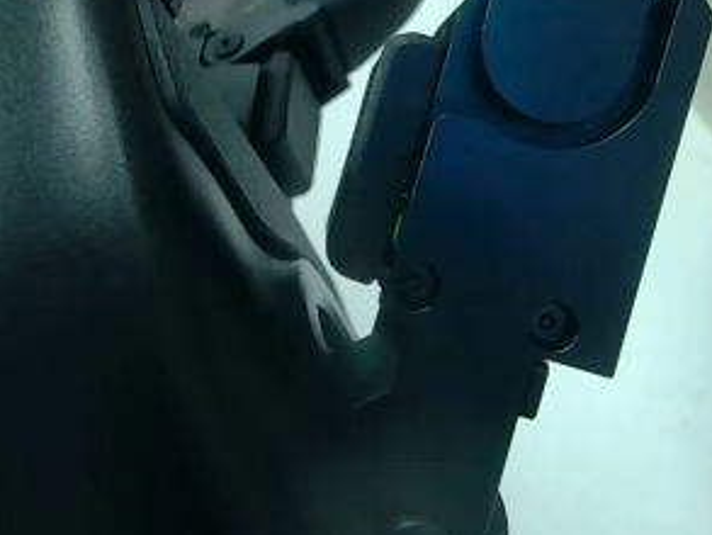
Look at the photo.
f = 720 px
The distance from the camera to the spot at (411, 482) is 7.7 centimetres.
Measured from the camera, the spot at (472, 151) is 7.4 centimetres away.
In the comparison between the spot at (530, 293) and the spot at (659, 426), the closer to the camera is the spot at (530, 293).
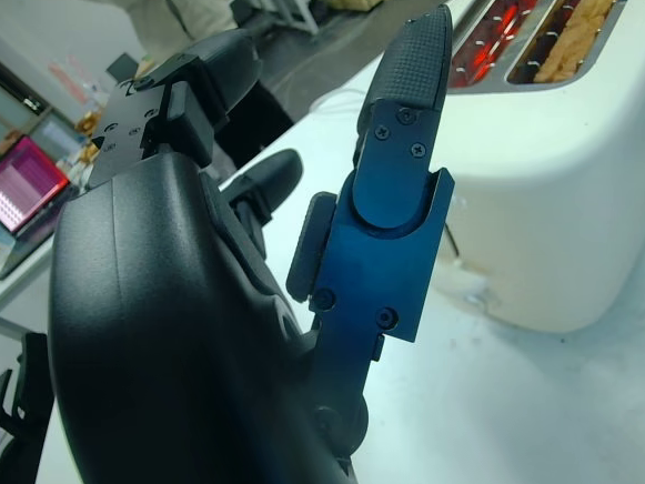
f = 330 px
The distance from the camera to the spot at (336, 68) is 242.8 centimetres.
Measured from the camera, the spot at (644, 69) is 12.4 centimetres away.
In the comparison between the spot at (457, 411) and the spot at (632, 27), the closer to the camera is the spot at (632, 27).
